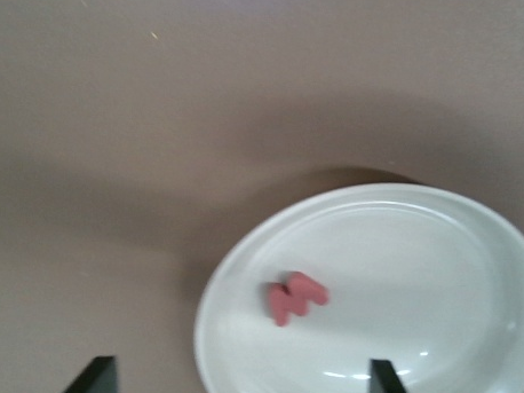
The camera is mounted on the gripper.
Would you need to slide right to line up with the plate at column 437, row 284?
yes

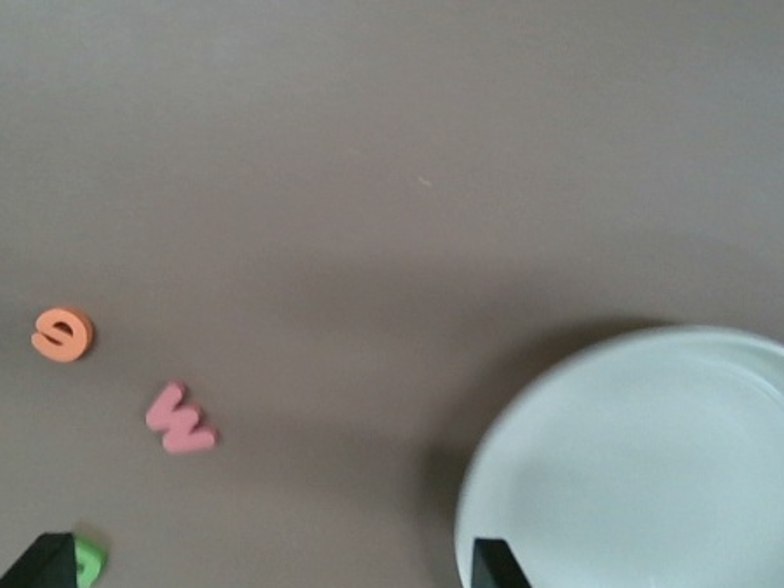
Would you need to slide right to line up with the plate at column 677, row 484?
yes

